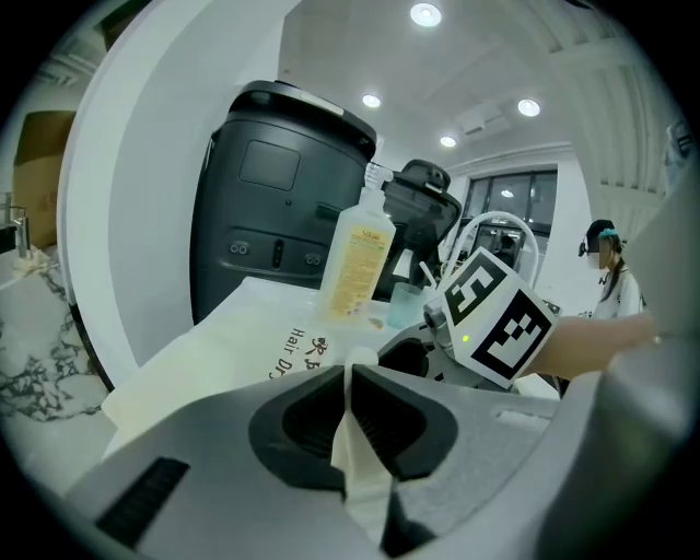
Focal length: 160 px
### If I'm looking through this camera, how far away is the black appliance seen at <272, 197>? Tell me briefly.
Its depth is about 16.3 in.

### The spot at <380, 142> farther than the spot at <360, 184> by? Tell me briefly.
Roughly 154.4 in.

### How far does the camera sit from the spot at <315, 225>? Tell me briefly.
That's 19.8 in.

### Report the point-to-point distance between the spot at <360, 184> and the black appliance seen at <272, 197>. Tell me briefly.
approx 12.6 in

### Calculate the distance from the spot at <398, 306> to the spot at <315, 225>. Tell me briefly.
Straight line: 13.8 in.

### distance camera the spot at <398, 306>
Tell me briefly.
I'd estimate 14.7 in.

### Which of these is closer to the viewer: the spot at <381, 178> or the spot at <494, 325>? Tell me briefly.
That's the spot at <494, 325>.

